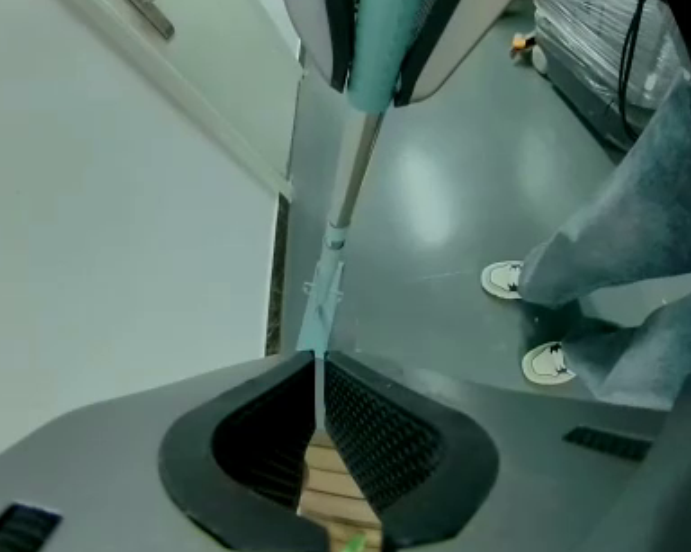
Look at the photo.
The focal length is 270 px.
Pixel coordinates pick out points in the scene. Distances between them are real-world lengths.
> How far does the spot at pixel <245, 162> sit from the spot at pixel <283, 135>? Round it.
About 50 centimeters
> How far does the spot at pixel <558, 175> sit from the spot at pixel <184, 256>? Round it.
About 145 centimeters
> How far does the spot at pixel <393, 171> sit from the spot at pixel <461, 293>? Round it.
About 64 centimeters
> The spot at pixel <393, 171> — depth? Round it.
About 121 centimeters
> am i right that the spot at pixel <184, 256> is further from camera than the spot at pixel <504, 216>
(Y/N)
N
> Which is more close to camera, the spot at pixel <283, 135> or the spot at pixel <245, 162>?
The spot at pixel <245, 162>
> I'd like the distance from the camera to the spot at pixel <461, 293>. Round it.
About 99 centimeters
